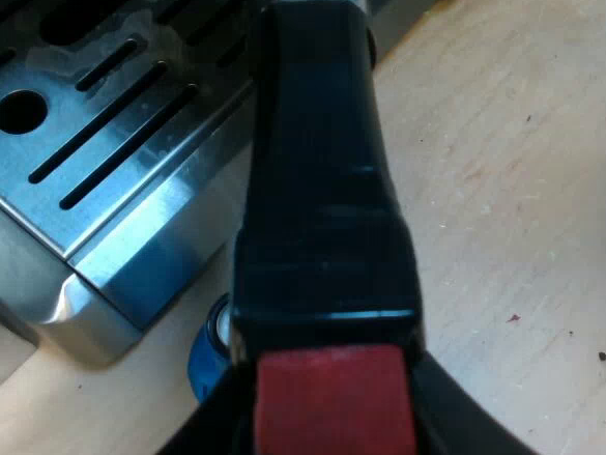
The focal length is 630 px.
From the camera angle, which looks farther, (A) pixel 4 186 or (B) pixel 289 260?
(A) pixel 4 186

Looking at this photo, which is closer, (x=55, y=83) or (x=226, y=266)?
(x=55, y=83)

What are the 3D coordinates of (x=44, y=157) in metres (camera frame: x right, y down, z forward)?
(-0.092, -0.025, 0.228)

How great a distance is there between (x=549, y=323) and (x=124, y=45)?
0.678ft

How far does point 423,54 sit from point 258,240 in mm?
257

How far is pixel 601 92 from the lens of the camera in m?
0.314

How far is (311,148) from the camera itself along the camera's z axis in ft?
0.329

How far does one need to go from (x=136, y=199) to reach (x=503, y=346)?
159 mm

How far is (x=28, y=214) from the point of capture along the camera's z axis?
21.8 centimetres

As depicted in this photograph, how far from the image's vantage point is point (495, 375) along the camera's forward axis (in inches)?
10.05

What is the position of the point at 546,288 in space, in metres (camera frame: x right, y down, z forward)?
(0.105, 0.026, 0.271)

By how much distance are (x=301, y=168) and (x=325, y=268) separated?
0.019m

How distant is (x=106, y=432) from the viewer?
24.3cm

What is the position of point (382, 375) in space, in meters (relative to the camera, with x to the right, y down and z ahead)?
(0.011, 0.020, 0.084)

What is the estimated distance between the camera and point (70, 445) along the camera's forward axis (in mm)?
241

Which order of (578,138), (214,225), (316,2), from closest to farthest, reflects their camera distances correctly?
(316,2), (214,225), (578,138)

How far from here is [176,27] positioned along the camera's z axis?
254 mm

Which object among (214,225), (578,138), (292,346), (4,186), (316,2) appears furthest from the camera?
(578,138)

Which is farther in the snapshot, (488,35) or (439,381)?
(488,35)

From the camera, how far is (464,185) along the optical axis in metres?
0.291

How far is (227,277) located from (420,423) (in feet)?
0.627

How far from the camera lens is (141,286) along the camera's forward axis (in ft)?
0.752

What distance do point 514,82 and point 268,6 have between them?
0.730 ft
